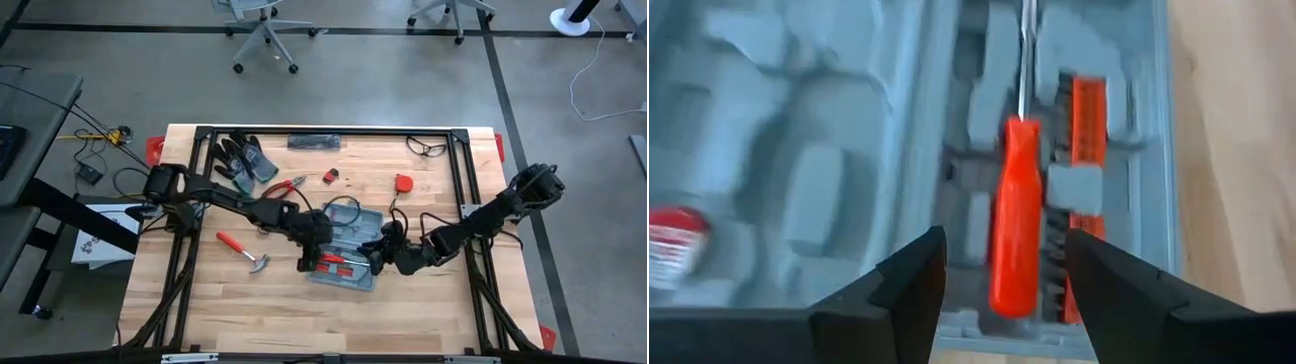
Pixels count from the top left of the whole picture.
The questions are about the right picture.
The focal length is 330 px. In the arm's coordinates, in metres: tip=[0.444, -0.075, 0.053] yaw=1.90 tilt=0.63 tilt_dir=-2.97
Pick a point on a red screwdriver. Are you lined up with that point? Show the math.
Red screwdriver: pixel (1015, 230)
Spot straight below the gripper: (988, 251)
Offset right in the picture ≈ 0.011 m
Offset up in the picture ≈ 0.009 m
Picture right, in the arm's axes = (cos(yaw), sin(yaw)) = (cos(1.90), sin(1.90)) = (-0.323, 0.946)
Picture up, in the arm's axes = (-sin(yaw), cos(yaw)) = (-0.946, -0.323)
Move = offset right × picture right + offset up × picture up = 0.011 × (-0.323, 0.946) + 0.009 × (-0.946, -0.323) = (-0.012, 0.007) m
Target = tip + move = (0.444, -0.075) + (-0.012, 0.007) = (0.432, -0.068) m
Length of the move = √((-0.012)² + 0.007²) = 0.014 m
Lined up (within 0.02 m)? 0.014 < 0.02, so yes
